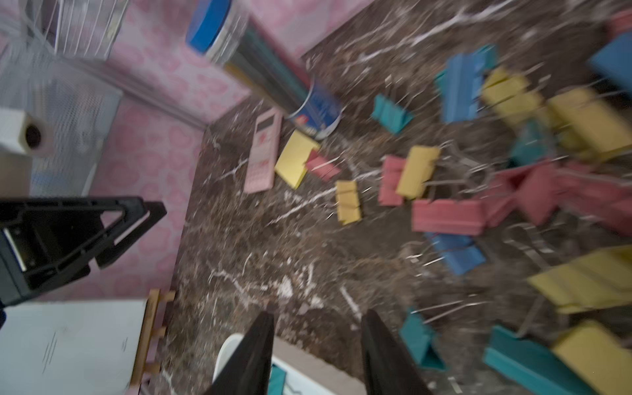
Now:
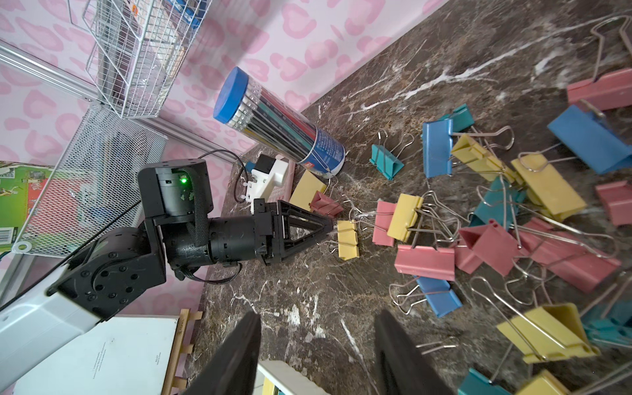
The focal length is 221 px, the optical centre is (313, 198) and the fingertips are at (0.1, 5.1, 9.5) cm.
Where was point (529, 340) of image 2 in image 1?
[572, 289]
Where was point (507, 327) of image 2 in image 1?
[545, 277]
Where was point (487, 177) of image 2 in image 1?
[514, 122]
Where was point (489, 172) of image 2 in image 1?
[522, 113]
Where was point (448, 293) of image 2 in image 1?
[468, 249]
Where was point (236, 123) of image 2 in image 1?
[217, 53]
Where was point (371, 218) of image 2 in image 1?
[375, 177]
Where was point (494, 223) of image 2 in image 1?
[544, 161]
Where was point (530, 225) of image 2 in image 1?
[571, 168]
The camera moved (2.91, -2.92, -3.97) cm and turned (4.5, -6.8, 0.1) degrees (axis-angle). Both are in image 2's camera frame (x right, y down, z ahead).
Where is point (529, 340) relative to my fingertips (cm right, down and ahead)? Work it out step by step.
In image 1: (572, 289)
Lens distortion: small
With the camera's turn undone = (572, 289) rotated by (-4.5, 6.8, -0.1) degrees = (659, 328)
Shift in x = 659 - 529 = 130 px
Pixels from centre = 659 - 313 = 346 px
Depth = (focal length * move right - pixels from centre * move ahead) / shift = (221 * 2.91 - 346 * (-3.97)) / 130 = (643.11 - (-1373.62)) / 130 = 2016.73 / 130 = 15.5 cm
Right of the camera ~ 15.2 cm
Down from the camera ~ 9.4 cm
From the fingertips = (right, down, depth) - fingertips = (15.2, 9.4, 15.5) - (0.1, 5.1, 9.5) = (15.1, 4.3, 6.0) cm
Would closing now pinch that exact spot? no
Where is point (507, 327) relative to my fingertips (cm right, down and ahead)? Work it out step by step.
In image 1: (545, 277)
Lens distortion: small
With the camera's turn undone = (545, 277) rotated by (-4.5, 6.8, -0.1) degrees = (619, 311)
Shift in x = 619 - 507 = 112 px
Pixels from centre = 619 - 313 = 306 px
Depth = (focal length * move right - pixels from centre * move ahead) / shift = (221 * 2.91 - 306 * (-3.97)) / 112 = (643.11 - (-1214.82)) / 112 = 1857.93 / 112 = 16.6 cm
Right of the camera ~ 14.6 cm
Down from the camera ~ 9.1 cm
From the fingertips = (right, down, depth) - fingertips = (14.6, 9.1, 16.6) - (0.1, 5.1, 9.5) = (14.5, 4.0, 7.1) cm
Would closing now pinch that exact spot? no
